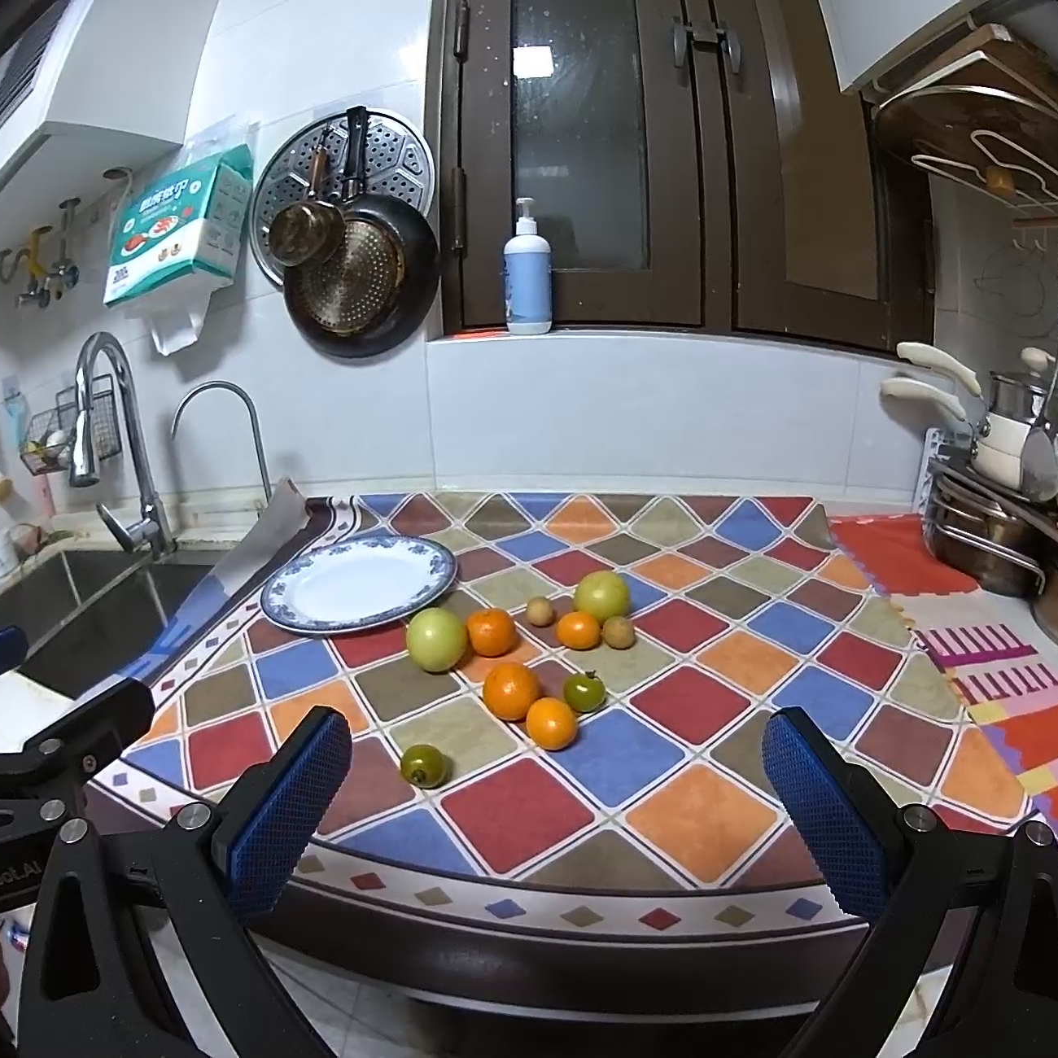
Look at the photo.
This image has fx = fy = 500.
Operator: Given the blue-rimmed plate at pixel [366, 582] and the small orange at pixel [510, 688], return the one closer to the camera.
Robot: Should be the small orange.
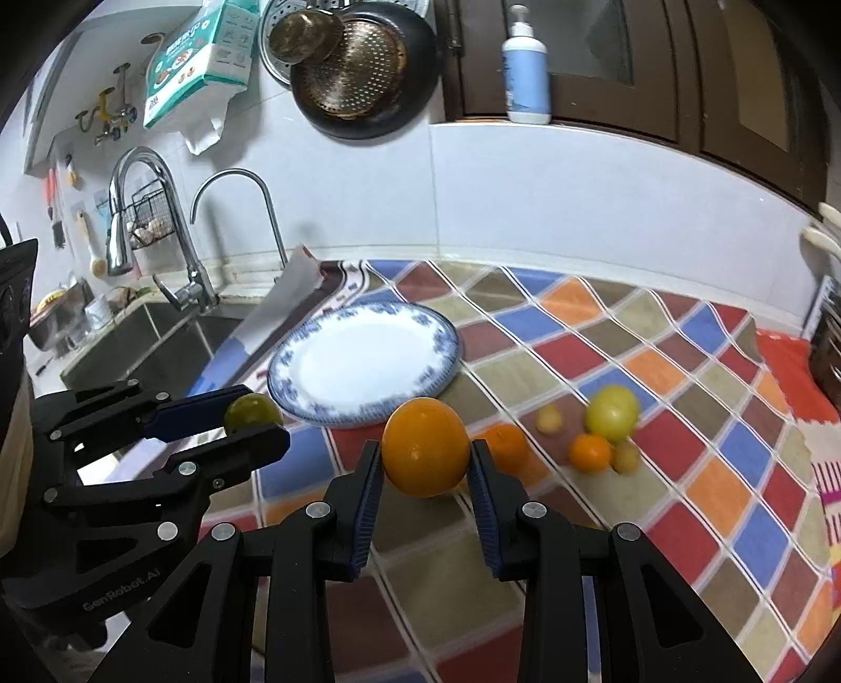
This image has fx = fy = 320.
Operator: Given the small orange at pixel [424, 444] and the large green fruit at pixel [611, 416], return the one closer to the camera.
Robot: Should be the small orange.
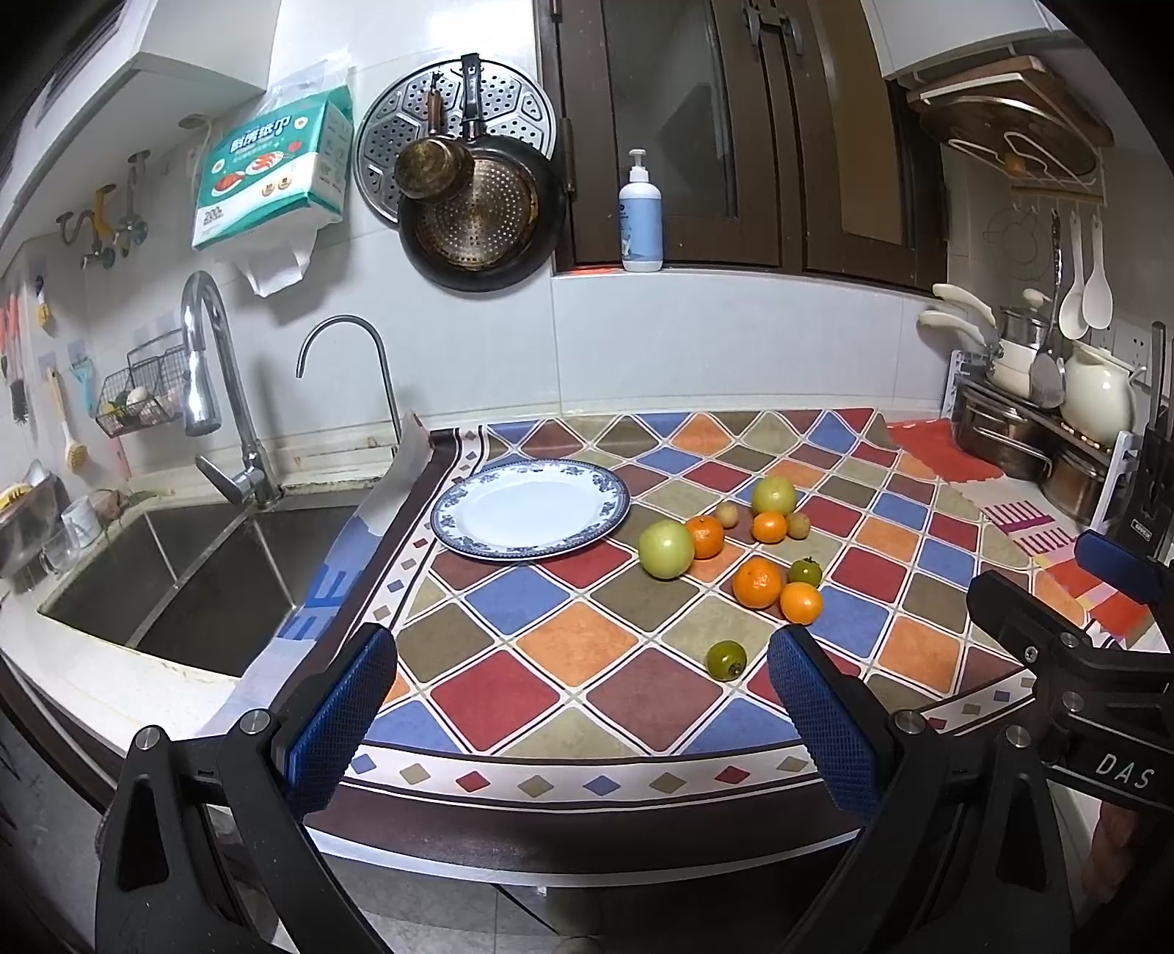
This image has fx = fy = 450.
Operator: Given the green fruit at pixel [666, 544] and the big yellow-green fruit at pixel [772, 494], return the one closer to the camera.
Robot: Should be the green fruit.
